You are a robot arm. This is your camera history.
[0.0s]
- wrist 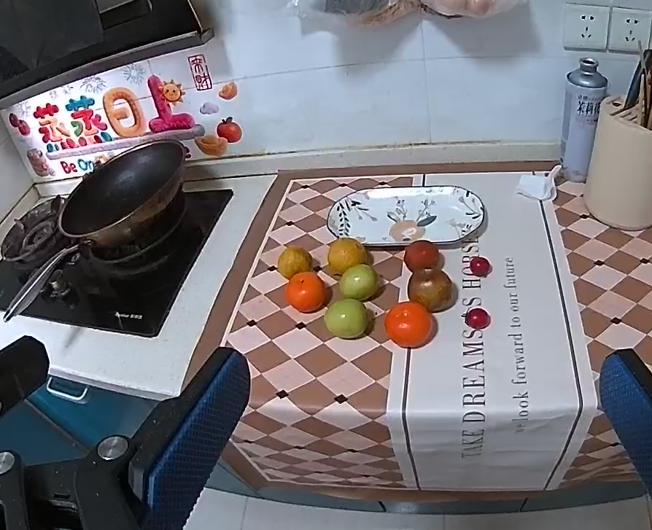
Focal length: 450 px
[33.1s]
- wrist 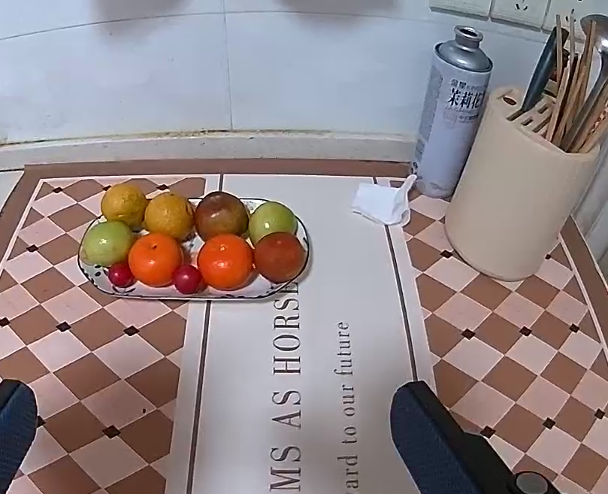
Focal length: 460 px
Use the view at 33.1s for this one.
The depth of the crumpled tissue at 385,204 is 637 millimetres.
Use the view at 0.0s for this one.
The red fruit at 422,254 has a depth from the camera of 680 millimetres.
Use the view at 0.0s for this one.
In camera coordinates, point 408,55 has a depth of 775 millimetres.
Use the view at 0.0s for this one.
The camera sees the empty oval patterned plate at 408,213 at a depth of 816 millimetres.
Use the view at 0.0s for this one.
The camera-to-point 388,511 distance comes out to 1118 millimetres.
